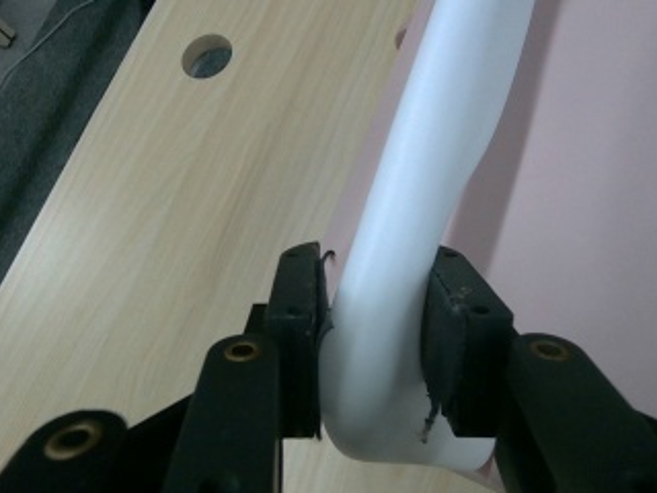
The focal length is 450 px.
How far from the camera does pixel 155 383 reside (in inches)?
12.92

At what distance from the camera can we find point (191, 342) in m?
0.332

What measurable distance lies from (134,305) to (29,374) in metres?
0.098

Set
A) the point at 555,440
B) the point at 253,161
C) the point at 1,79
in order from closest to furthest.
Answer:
the point at 555,440 → the point at 253,161 → the point at 1,79

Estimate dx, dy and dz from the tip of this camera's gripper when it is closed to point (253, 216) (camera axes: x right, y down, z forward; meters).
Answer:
(-0.070, -0.031, 0.241)

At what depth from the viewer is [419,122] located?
0.308 feet

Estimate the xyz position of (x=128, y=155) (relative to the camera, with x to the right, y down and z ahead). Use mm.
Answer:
(-177, -81, 394)

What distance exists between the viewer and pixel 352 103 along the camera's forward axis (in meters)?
0.368

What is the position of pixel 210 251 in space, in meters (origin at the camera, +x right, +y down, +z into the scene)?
(-0.093, 0.004, 0.352)

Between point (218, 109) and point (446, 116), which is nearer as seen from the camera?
point (446, 116)

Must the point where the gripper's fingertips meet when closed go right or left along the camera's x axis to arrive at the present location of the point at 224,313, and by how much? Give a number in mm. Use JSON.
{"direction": "left", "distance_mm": 88}

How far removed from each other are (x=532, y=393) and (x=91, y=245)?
0.386 meters

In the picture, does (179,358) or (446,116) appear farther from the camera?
(179,358)

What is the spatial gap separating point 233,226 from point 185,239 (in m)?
0.040

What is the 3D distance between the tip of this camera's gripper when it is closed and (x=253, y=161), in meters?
0.277

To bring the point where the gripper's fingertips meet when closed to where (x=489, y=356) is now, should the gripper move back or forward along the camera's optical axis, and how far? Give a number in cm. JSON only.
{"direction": "back", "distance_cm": 3.9}

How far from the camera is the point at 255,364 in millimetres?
70

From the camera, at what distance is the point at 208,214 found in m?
0.362

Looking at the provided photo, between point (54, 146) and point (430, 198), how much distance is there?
4.820 feet

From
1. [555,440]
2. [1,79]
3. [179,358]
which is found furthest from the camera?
[1,79]

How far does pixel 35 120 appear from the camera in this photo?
1322 millimetres

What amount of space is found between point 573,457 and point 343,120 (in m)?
0.339

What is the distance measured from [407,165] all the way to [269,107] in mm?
313

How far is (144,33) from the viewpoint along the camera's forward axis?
434 millimetres

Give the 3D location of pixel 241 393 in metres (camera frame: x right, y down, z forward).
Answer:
(-0.012, 0.021, 0.063)

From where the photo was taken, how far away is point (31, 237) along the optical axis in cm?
38.8
